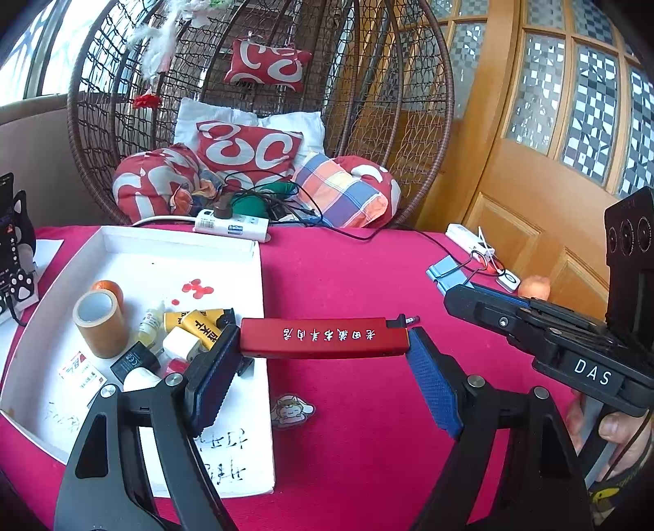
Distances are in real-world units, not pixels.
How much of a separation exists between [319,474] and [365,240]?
43.7 centimetres

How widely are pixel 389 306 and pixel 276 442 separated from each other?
252 mm

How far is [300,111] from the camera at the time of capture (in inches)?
35.75

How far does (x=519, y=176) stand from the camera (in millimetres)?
517

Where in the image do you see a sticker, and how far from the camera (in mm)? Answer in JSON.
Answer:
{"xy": [292, 411], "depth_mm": 187}

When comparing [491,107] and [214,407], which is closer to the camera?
[214,407]

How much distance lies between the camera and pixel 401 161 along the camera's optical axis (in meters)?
0.728

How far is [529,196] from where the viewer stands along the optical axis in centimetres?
49.6

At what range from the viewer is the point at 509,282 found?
503 mm

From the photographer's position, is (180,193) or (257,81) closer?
(180,193)

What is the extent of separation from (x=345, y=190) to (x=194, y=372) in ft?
1.909

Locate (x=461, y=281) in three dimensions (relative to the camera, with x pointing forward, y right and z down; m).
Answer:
(0.143, 0.087, 0.009)

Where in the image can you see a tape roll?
(97, 322)

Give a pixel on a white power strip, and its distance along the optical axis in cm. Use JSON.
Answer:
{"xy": [230, 224], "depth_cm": 38.9}

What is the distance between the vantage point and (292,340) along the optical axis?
0.109 meters

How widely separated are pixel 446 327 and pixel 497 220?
47.2cm

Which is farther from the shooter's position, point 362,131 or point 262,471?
point 362,131

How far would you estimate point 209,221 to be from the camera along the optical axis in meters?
0.379

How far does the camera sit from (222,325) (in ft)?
0.804

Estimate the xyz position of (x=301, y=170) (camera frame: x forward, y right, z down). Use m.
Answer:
(0.757, -0.070, -0.307)

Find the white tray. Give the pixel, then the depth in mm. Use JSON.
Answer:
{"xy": [257, 294], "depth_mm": 262}
